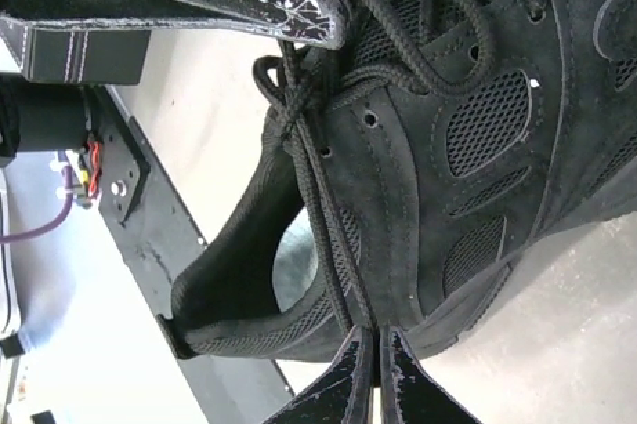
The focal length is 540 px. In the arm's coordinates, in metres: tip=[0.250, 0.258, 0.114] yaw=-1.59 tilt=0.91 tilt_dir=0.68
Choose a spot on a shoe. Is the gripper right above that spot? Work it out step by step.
Shoe: at (535, 80)
Spot straight below the gripper: (469, 299)
Error right in the image ≈ 0.028 m
Error up in the image ≈ 0.068 m
Image right, in the arm's axes = (cos(yaw), sin(yaw)) = (cos(-1.59), sin(-1.59)) = (-0.019, -1.000)
Image up, in the arm's axes = (-sin(yaw), cos(yaw)) = (1.000, -0.019)
Move = error right · image right + error up · image up = 0.028 · (-0.019, -1.000) + 0.068 · (1.000, -0.019) = (0.067, -0.029) m
New position = tip + move = (0.250, 0.258) + (0.067, -0.029) = (0.317, 0.229) m
Distance to move = √(0.067² + (-0.029)²) = 0.073 m
Lined up (within 0.02 m)? 0.073 ≥ 0.02, so no
